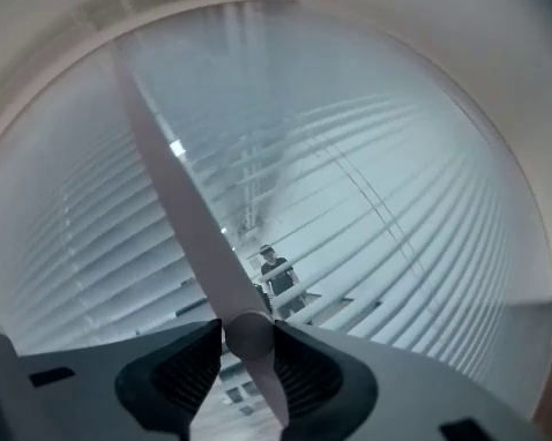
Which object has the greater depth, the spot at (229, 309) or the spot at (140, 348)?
The spot at (229, 309).
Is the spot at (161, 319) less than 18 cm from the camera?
Yep.
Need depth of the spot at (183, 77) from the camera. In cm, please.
21.1 cm.
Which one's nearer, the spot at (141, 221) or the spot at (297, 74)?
The spot at (141, 221).
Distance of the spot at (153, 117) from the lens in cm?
15.8 cm.
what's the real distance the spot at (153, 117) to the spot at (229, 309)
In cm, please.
22.1 cm.
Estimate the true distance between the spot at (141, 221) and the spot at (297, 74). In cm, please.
31.5 cm.
